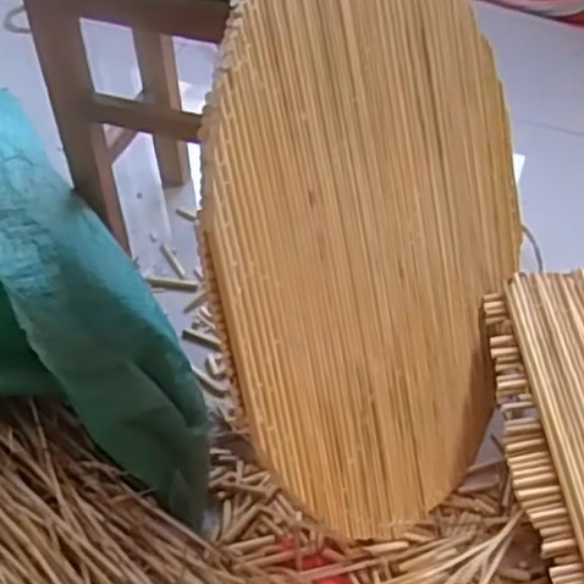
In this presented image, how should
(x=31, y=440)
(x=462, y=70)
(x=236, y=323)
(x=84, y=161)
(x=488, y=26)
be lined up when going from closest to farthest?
(x=236, y=323), (x=31, y=440), (x=462, y=70), (x=84, y=161), (x=488, y=26)

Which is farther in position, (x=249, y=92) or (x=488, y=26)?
(x=488, y=26)

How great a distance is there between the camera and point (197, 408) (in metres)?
0.822

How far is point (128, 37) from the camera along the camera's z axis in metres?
1.069

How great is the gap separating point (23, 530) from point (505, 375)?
526 mm

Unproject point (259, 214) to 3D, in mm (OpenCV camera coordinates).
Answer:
(-23, -56, 571)

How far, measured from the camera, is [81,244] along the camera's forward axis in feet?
2.980

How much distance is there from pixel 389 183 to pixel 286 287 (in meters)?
0.193

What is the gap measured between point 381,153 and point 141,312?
0.322m

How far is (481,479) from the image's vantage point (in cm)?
89.0

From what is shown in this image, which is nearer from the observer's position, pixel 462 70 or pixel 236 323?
pixel 236 323

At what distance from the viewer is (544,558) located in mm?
789

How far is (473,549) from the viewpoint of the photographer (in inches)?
31.82

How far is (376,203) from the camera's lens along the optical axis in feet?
2.328

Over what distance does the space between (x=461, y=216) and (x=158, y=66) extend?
473 millimetres

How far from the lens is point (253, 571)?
2.553ft

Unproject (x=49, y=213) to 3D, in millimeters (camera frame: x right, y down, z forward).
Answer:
(-284, -92, 930)

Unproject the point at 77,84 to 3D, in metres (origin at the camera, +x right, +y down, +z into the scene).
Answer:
(-0.241, -0.233, 0.890)

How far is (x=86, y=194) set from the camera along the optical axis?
0.985 metres

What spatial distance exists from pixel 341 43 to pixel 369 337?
0.840ft

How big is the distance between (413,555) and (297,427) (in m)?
0.298

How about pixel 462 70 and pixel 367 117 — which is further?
pixel 462 70

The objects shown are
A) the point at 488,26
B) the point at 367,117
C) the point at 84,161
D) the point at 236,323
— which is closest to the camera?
the point at 236,323
